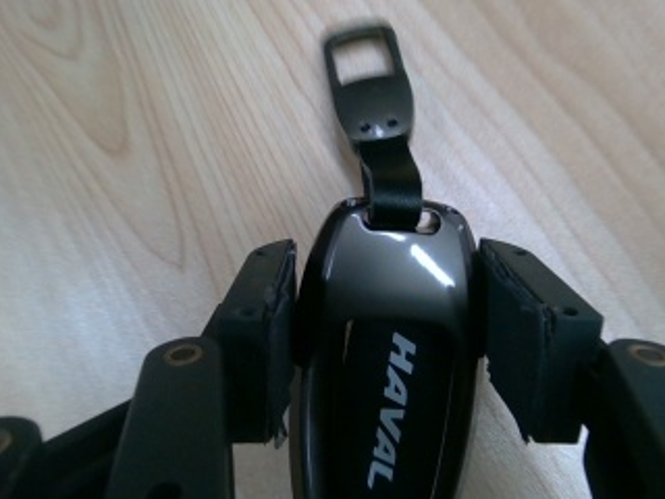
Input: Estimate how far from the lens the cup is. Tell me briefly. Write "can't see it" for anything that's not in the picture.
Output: can't see it
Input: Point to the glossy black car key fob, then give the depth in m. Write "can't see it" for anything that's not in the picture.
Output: (389, 354), 0.085 meters
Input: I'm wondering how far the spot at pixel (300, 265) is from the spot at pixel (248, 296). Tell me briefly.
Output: It's about 0.046 meters.
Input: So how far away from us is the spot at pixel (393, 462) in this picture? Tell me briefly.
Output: 0.084 meters, roughly.
